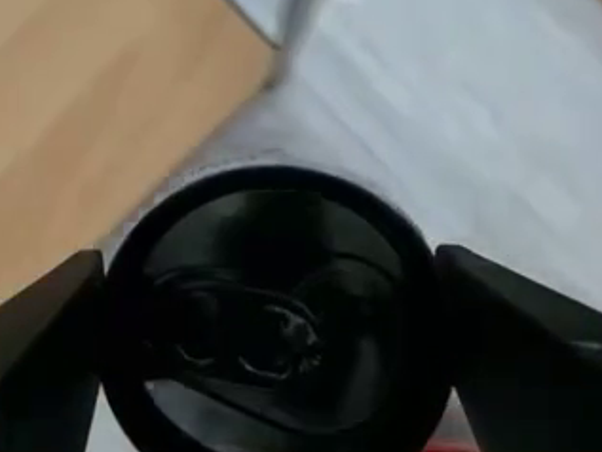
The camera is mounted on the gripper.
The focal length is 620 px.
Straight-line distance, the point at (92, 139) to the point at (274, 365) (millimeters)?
I get 156 mm.
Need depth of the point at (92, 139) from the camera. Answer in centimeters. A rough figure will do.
Roughly 22 cm from the viewpoint.
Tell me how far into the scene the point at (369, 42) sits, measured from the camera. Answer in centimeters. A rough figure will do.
Approximately 27 cm.
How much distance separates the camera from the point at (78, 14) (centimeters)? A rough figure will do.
Roughly 22 cm from the viewpoint.
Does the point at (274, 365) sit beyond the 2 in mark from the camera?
Yes.
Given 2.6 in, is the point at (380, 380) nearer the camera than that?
No.
